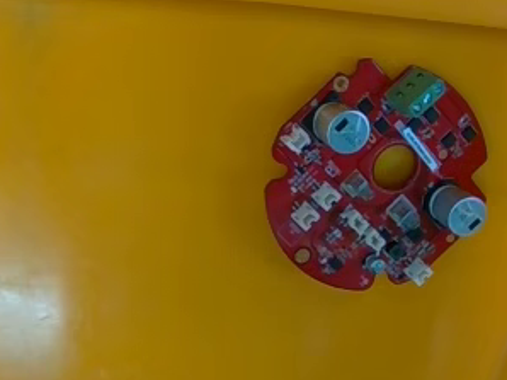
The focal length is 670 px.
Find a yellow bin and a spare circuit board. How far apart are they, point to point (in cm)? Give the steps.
Yellow bin: at (31, 155), depth ~ 25.6 cm
Spare circuit board: at (371, 172), depth ~ 25.7 cm
Gap in the image plane ~ 13.1 cm
Depth gap = 25.7 - 25.6 = 0.1 cm
Total distance = sqrt(gap in the image plane**2 + depth gap**2) = sqrt(13.1**2 + 0.1**2) = 13.1 cm
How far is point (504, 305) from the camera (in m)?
0.30
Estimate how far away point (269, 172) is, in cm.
26.4
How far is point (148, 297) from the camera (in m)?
0.28
